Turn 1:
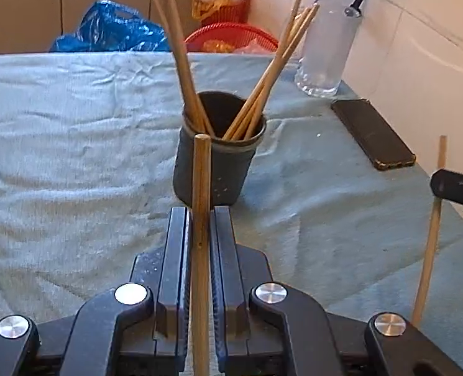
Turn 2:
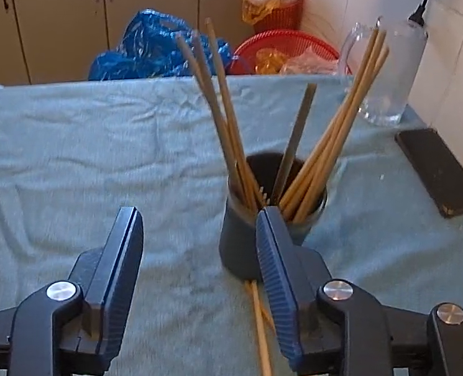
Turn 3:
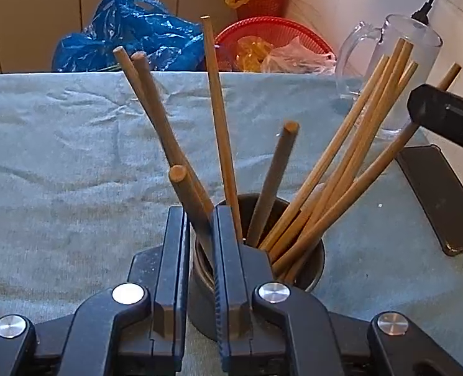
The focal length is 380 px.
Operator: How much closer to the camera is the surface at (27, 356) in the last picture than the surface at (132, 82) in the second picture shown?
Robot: 50.8 centimeters.
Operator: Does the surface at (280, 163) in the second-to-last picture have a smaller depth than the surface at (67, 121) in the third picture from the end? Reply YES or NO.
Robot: YES.
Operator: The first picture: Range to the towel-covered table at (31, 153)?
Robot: 40.4 centimeters.
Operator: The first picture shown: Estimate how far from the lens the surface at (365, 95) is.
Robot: 81.9 centimeters.
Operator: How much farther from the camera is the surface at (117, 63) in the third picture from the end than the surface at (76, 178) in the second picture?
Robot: 16.3 centimeters.
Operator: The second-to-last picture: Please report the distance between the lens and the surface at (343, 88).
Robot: 61.4 centimeters.
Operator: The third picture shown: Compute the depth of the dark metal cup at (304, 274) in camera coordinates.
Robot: 24.5 centimeters.
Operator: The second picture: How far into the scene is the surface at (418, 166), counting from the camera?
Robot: 48.3 centimeters.
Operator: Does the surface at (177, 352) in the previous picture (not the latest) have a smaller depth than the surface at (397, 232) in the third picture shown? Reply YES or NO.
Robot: YES.
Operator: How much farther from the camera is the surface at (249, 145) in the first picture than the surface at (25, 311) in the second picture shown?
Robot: 27.5 centimeters.
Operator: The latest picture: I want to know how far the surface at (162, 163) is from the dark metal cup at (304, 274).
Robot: 21.1 centimeters.
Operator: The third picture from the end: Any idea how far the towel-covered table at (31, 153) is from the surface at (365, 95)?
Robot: 70.6 centimeters.
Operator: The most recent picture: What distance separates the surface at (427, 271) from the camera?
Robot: 36.2 centimeters.
